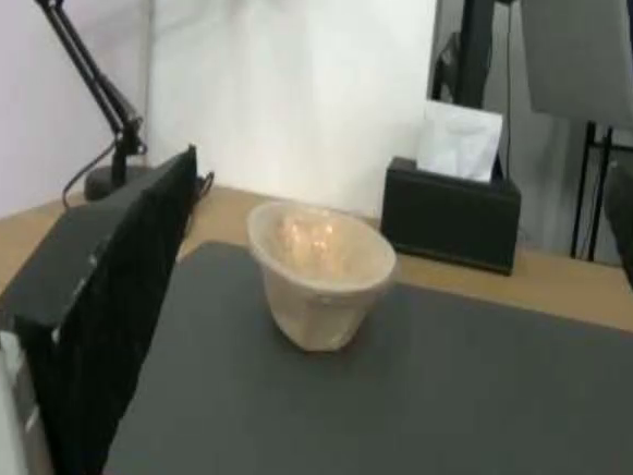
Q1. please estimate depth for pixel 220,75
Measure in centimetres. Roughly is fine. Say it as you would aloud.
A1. Ninety-seven centimetres.

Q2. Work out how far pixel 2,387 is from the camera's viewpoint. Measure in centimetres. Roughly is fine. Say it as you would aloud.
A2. Seven centimetres.

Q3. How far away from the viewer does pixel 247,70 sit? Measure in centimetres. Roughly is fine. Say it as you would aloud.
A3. Ninety-five centimetres.

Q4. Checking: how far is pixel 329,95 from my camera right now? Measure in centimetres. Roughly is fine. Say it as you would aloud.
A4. Ninety-two centimetres.

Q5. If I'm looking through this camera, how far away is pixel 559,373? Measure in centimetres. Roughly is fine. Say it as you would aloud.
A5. Fifty-one centimetres.

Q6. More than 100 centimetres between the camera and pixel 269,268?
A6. No.

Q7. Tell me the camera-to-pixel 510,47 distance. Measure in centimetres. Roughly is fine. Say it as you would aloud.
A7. Two hundred seventy-four centimetres.

